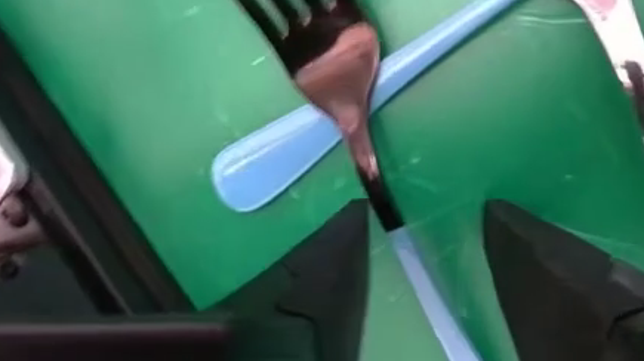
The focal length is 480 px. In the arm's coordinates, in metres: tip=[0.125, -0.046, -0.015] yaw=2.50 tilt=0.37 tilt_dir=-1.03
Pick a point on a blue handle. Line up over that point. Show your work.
Blue handle: pixel (267, 160)
Spot straight below the gripper: (432, 221)
Offset right in the image ≈ -0.042 m
Offset up in the image ≈ 0.011 m
Image right, in the arm's axes = (cos(yaw), sin(yaw)) = (cos(2.50), sin(2.50)) = (-0.801, 0.598)
Image up, in the arm's axes = (-sin(yaw), cos(yaw)) = (-0.598, -0.801)
Move = offset right × image right + offset up × image up = -0.042 × (-0.801, 0.598) + 0.011 × (-0.598, -0.801) = (0.027, -0.034) m
Goal = tip + move = (0.125, -0.046) + (0.027, -0.034) = (0.152, -0.080) m
Distance to move = √(0.027² + (-0.034)²) = 0.043 m
Already lined up (within 0.02 m)? 0.043 ≥ 0.02, so no
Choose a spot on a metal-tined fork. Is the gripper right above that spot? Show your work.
Metal-tined fork: pixel (322, 36)
Spot straight below the gripper: (432, 221)
Offset right in the image ≈ -0.025 m
Offset up in the image ≈ 0.041 m
Image right, in the arm's axes = (cos(yaw), sin(yaw)) = (cos(2.50), sin(2.50)) = (-0.801, 0.598)
Image up, in the arm's axes = (-sin(yaw), cos(yaw)) = (-0.598, -0.801)
Move = offset right × image right + offset up × image up = -0.025 × (-0.801, 0.598) + 0.041 × (-0.598, -0.801) = (-0.004, -0.048) m
Goal = tip + move = (0.125, -0.046) + (-0.004, -0.048) = (0.121, -0.094) m
Distance to move = √((-0.004)² + (-0.048)²) = 0.048 m
Lined up (within 0.02 m)? 0.048 ≥ 0.02, so no
